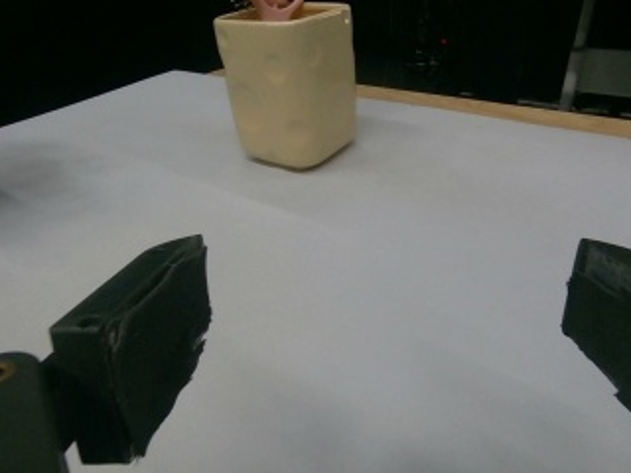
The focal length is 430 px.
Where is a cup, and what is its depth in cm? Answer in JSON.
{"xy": [288, 81], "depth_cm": 29.8}
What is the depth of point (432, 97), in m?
0.512
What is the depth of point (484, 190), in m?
0.304
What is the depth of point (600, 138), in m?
0.357
